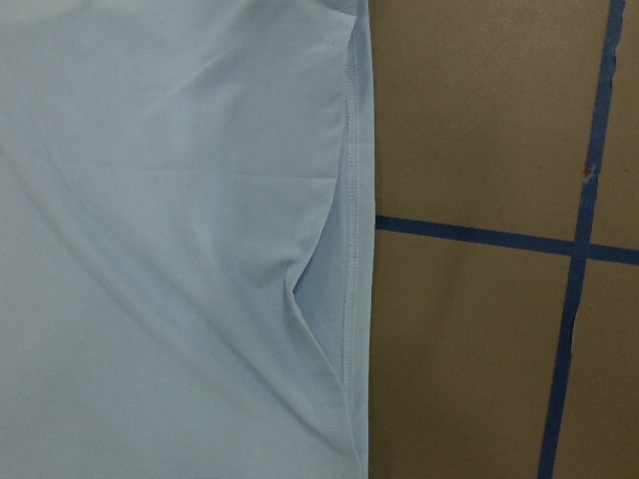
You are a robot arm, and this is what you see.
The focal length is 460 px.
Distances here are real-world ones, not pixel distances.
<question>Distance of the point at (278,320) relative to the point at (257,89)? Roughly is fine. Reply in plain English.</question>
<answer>It comes to 7 inches.</answer>
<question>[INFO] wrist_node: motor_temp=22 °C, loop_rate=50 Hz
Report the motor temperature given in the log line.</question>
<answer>The motor temperature is 22 °C.</answer>
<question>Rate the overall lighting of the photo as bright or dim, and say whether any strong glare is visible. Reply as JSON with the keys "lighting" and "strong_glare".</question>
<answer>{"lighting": "dim", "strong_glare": false}</answer>
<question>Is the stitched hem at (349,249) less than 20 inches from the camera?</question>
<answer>Yes</answer>
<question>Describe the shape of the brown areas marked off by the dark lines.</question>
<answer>Rectangular, with straight edges</answer>
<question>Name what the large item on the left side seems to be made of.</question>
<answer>Thin woven or knit fabric</answer>
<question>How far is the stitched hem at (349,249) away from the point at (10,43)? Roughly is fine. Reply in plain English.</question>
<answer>Just about 12 inches.</answer>
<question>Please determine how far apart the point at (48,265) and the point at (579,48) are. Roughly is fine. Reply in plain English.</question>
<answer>16 inches</answer>
